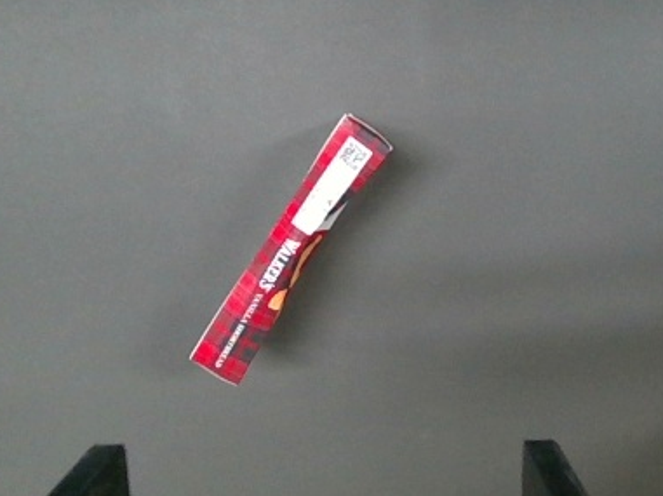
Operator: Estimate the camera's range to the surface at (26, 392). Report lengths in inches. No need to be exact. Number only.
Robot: 24
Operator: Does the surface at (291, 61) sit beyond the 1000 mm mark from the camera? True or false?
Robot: false
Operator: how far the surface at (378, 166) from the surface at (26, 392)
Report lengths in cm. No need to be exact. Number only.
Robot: 36
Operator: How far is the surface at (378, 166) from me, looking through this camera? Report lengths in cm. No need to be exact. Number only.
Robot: 52
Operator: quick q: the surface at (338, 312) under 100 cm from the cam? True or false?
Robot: true
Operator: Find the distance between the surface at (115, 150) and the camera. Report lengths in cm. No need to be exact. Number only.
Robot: 56
